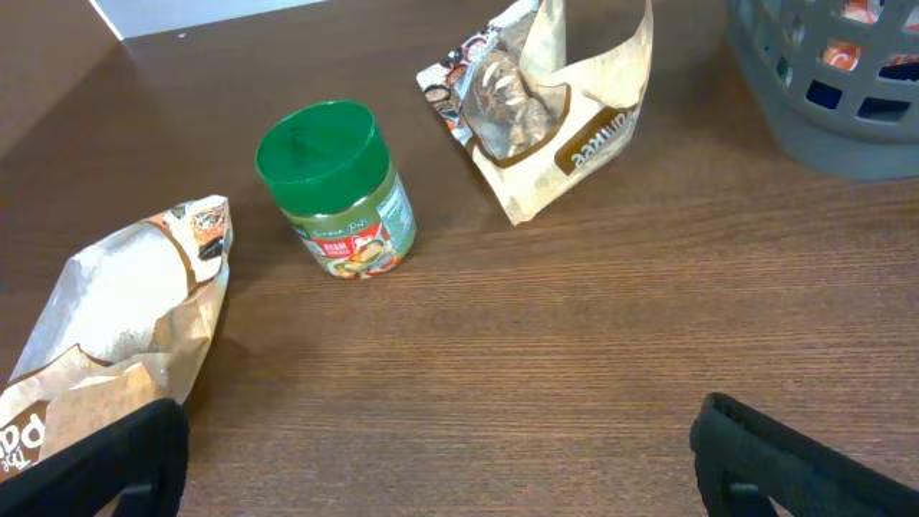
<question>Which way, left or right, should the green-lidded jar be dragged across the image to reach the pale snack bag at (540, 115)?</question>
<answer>right</answer>
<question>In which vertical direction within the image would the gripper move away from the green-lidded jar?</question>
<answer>down</answer>
